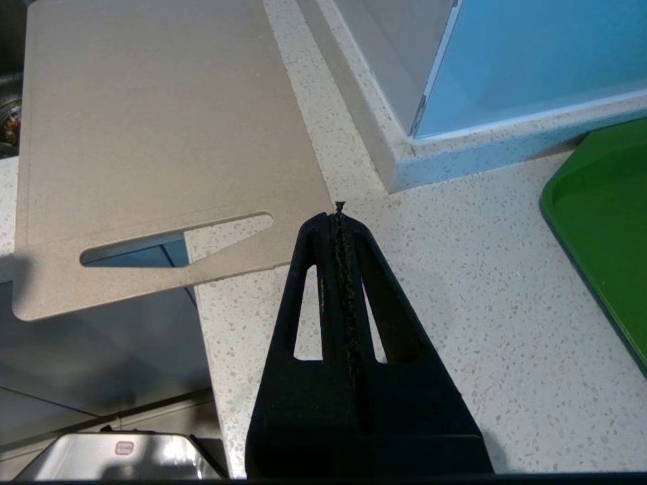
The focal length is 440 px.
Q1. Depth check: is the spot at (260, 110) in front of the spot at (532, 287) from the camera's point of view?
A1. no

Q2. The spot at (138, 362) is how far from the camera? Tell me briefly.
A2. Roughly 70.2 centimeters.

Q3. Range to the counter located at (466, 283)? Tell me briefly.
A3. 33.8 centimeters from the camera.

